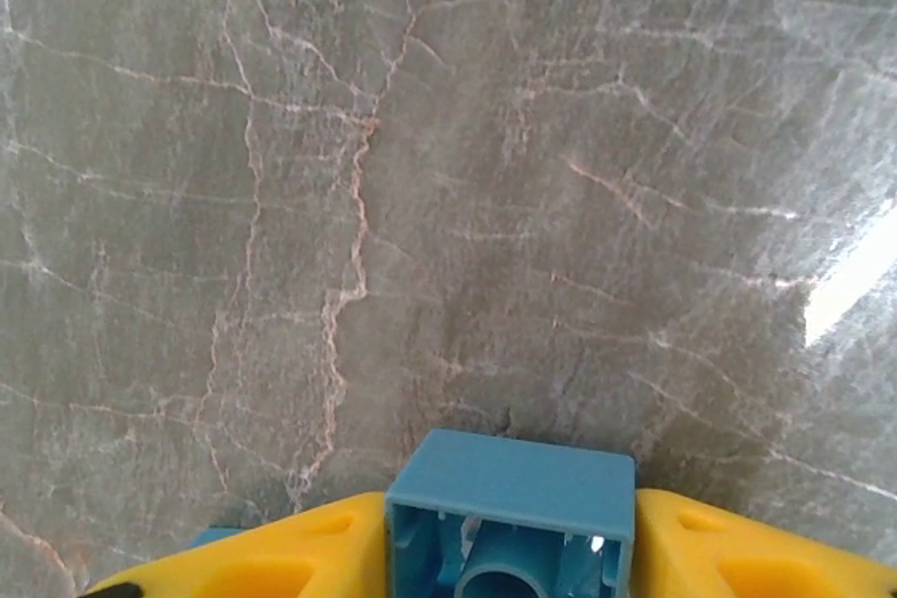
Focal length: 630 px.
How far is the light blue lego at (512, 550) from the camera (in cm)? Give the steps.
Actual span ≈ 3.1 cm
Endpoints: (390, 550), (630, 550)
Span in pixels = 630 - 390 = 240 px
Distance = focal length * actual span / span in pixels = 630 * 3.1 / 240 = 8.1 cm
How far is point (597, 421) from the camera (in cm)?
9.7
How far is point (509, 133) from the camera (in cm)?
8.9
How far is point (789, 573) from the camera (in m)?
0.07
